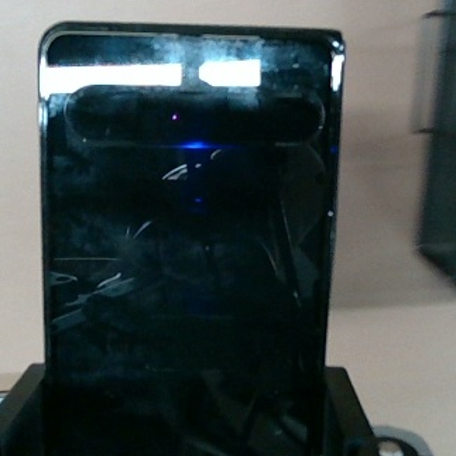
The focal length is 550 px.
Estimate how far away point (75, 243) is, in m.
0.14
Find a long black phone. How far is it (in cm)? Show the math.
Pixel: (189, 273)
Endpoints: (44, 274), (331, 274)
Apparent size = 331 − 44 = 287 px
Real size ≈ 7.2 cm
Depth = focal length × real size / apparent size = 550 × 7.2 / 287 = 13.8 cm
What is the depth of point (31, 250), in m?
0.42
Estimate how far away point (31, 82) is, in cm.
38.7
